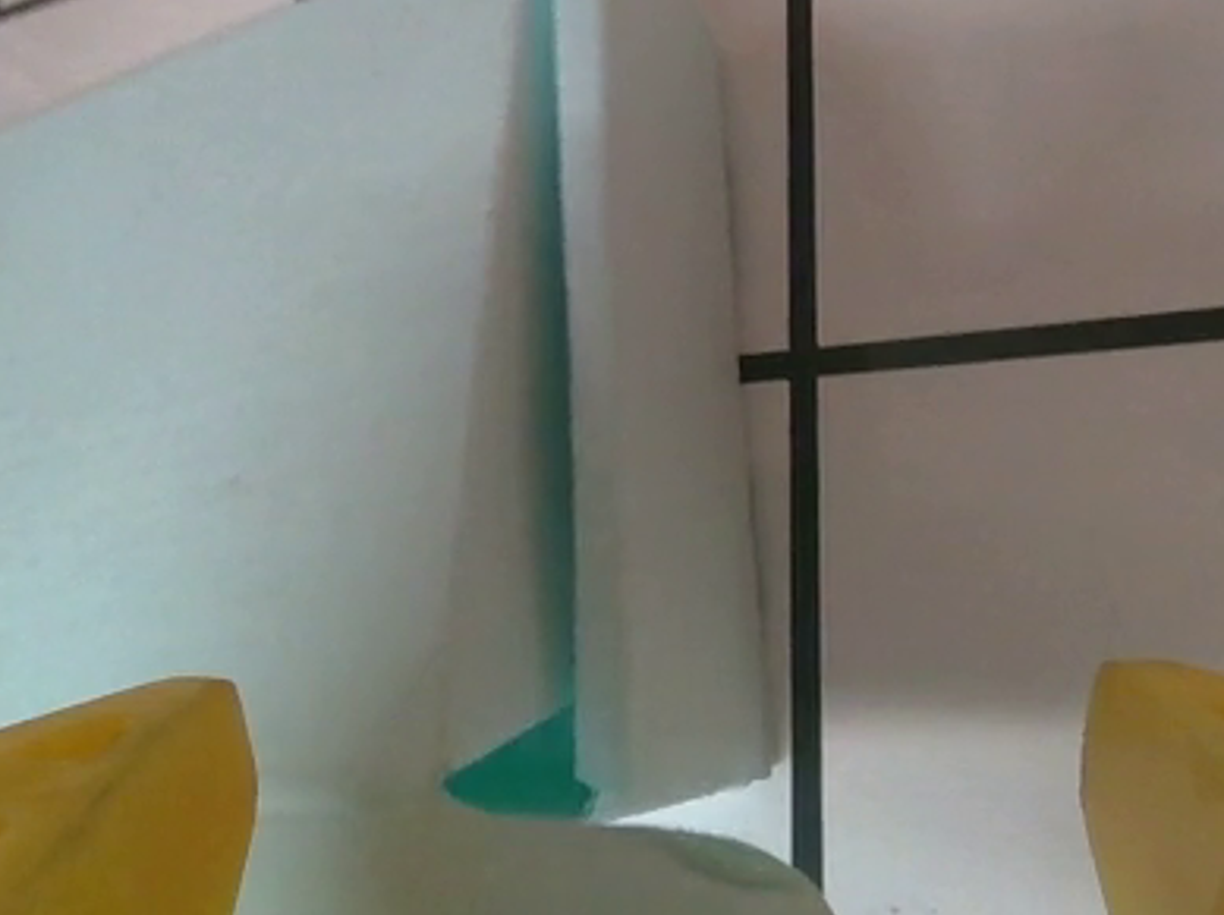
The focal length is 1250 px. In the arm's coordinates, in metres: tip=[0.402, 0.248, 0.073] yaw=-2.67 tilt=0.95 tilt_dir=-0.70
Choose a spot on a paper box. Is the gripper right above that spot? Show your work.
Paper box: at (165, 394)
Going straight down, the gripper lands at: (916, 750)
Error right in the image ≈ -0.068 m
Error up in the image ≈ 0.039 m
Image right, in the arm's axes = (cos(yaw), sin(yaw)) = (cos(-2.67), sin(-2.67)) = (-0.891, -0.454)
Image up, in the arm's axes = (-sin(yaw), cos(yaw)) = (0.454, -0.891)
Move = error right × image right + error up × image up = -0.068 × (-0.891, -0.454) + 0.039 × (0.454, -0.891) = (0.078, -0.004) m
New position = tip + move = (0.402, 0.248) + (0.078, -0.004) = (0.480, 0.244) m
Length of the move = √(0.078² + (-0.004)²) = 0.078 m
Lined up (within 0.02 m)? 0.078 ≥ 0.02, so no
